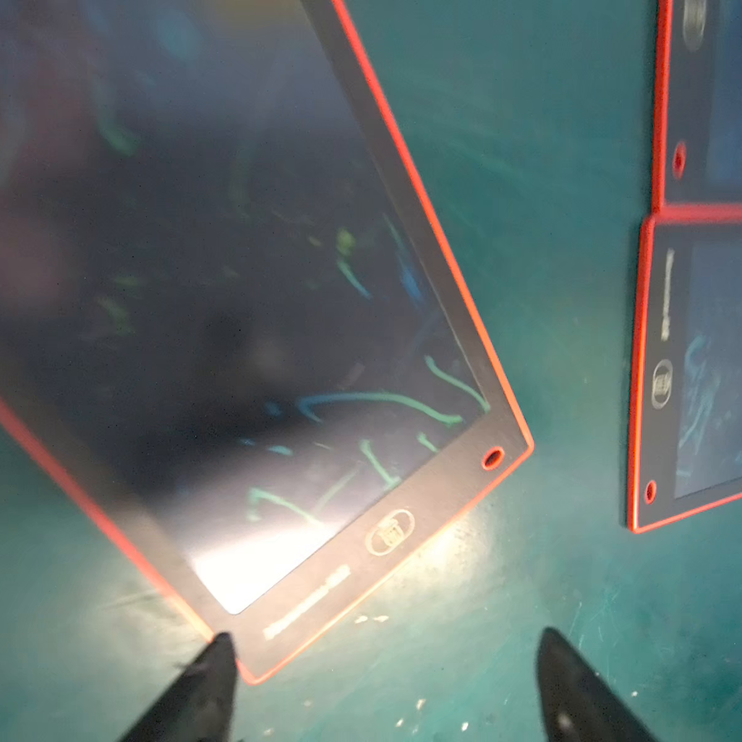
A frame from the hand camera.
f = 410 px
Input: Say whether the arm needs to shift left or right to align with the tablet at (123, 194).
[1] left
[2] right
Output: 1
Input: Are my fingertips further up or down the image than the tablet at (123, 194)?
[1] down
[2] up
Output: 1
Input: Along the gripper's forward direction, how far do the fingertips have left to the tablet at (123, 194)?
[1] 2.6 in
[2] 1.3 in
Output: 1
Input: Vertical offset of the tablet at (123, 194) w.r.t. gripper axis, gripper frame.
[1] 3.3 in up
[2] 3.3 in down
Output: 1
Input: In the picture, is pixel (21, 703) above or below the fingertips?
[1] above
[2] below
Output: 2
